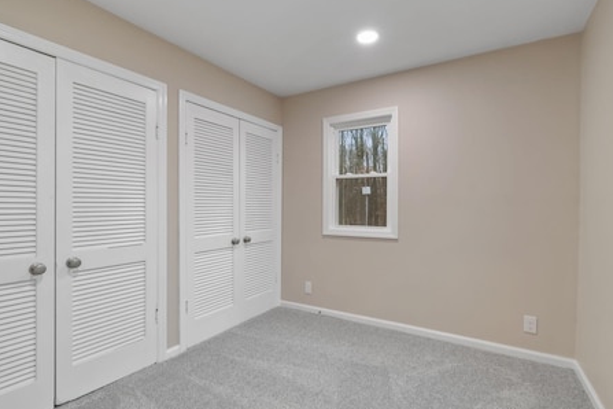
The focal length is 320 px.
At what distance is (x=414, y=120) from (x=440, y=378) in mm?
2116

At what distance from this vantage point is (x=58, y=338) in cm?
192

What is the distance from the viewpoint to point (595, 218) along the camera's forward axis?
6.51 ft

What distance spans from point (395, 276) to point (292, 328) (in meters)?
1.11

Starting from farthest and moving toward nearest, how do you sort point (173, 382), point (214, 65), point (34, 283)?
point (214, 65)
point (173, 382)
point (34, 283)

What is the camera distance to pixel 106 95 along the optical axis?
216 cm

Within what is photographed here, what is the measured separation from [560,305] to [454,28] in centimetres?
218

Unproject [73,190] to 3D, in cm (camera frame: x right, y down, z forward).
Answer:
(-142, -9, 199)

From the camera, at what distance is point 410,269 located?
9.91 feet

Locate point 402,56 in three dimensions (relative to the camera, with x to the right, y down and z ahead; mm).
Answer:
(816, -1251, 2751)

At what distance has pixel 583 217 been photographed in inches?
88.4

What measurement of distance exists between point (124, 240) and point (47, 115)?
2.89ft

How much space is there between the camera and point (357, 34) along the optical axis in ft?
7.95

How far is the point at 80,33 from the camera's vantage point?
6.69 ft

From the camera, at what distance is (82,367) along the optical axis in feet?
6.66

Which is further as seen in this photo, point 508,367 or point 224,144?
point 224,144

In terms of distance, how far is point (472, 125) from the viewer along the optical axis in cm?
272

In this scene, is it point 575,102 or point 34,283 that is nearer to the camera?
point 34,283

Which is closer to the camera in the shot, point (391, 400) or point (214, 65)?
point (391, 400)

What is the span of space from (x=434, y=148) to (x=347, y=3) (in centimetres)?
144

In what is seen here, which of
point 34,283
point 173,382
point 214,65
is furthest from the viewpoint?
point 214,65

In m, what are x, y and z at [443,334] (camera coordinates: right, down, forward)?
(1.21, 1.14, 2.84)

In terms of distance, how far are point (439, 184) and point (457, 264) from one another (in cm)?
71
